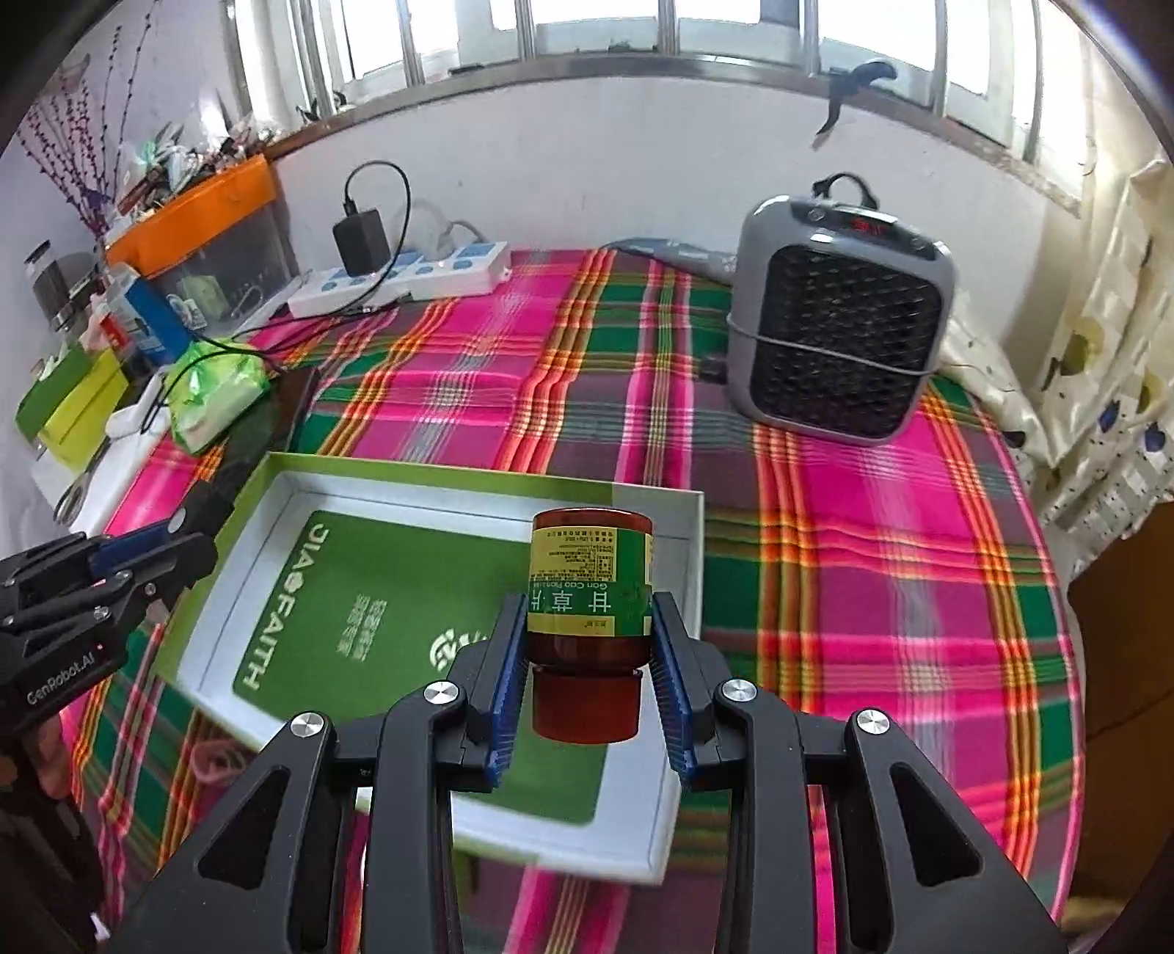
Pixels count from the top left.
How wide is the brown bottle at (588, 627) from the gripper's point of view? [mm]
28 millimeters

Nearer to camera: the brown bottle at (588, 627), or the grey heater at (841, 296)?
the brown bottle

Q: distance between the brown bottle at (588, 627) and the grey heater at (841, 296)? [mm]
181 millimeters

